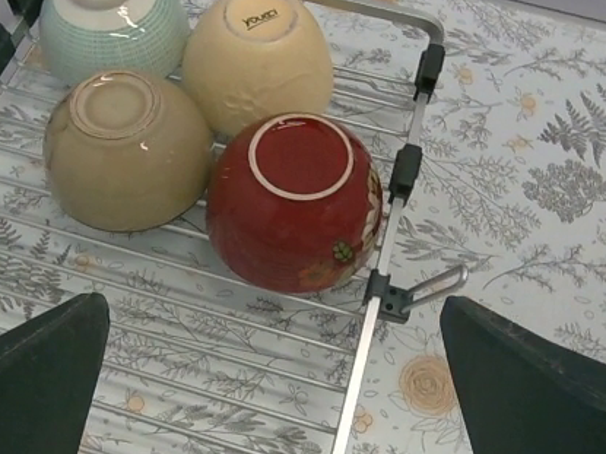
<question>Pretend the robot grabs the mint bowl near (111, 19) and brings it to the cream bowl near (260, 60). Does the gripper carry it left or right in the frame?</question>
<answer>right</answer>
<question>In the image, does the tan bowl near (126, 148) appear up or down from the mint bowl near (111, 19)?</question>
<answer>down</answer>
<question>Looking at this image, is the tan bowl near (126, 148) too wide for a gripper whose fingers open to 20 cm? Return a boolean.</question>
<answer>False</answer>
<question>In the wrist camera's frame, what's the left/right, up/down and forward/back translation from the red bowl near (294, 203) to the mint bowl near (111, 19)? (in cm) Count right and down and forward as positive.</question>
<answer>-12.1, -12.9, 7.4</answer>
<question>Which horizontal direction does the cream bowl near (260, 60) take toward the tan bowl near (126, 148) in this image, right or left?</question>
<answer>left</answer>
